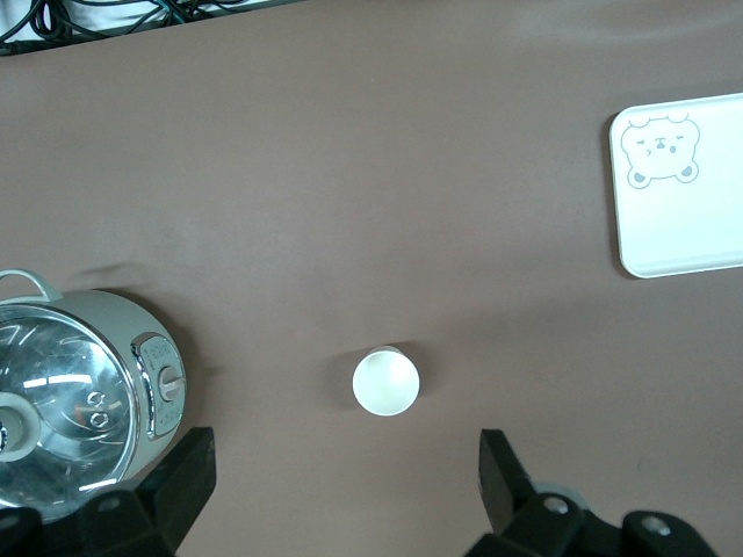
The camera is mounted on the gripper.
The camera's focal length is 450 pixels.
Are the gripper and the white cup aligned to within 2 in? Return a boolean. false
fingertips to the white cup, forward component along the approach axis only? 14.5 in
